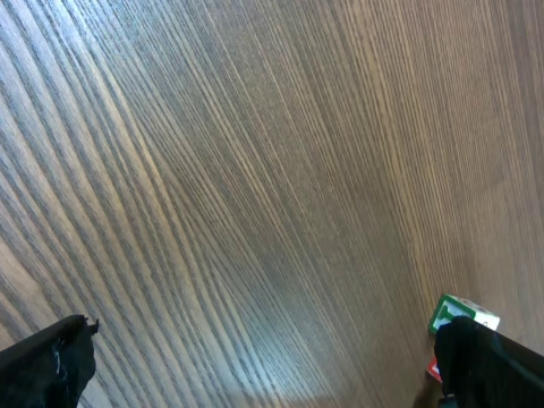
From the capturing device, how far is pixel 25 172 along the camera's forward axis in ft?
0.50

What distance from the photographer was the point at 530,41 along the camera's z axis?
0.26 meters

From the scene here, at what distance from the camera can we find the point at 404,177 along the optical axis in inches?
9.25

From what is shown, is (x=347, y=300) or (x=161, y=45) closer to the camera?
(x=161, y=45)

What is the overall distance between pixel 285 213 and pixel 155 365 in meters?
0.11

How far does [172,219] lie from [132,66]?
0.07 metres

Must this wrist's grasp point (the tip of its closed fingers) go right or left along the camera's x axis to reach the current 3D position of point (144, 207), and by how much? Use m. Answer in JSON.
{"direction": "left", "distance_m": 0.060}

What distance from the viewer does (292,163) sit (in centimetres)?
20.1

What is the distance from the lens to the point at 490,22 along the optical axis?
0.23 m

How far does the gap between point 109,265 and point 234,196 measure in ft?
0.23

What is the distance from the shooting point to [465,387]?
8.8 centimetres

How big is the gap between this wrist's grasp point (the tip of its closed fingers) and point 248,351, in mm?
134

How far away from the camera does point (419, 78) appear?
8.76 inches

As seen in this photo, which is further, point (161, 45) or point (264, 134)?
point (264, 134)

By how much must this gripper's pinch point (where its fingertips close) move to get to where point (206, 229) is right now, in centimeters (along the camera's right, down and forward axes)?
(-3.3, -2.1, 9.4)

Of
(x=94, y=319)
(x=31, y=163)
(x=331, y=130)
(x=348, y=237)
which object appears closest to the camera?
(x=31, y=163)

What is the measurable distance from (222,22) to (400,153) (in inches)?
5.13

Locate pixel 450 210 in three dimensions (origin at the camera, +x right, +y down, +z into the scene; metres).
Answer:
(0.127, 0.004, 0.260)

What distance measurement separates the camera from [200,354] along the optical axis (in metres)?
0.20

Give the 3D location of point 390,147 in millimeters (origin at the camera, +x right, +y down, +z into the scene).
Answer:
(73, -34, 225)

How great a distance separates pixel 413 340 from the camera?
10.84 inches

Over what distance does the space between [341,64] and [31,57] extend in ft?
0.47

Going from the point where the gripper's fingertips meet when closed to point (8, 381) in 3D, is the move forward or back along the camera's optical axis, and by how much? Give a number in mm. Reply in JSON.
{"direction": "back", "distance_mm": 29}

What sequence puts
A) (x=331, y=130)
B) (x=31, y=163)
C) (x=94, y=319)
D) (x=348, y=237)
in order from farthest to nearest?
(x=348, y=237) → (x=331, y=130) → (x=94, y=319) → (x=31, y=163)

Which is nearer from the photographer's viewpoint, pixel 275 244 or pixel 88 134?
pixel 88 134

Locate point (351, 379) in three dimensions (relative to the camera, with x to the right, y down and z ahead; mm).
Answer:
(56, 124, 258)
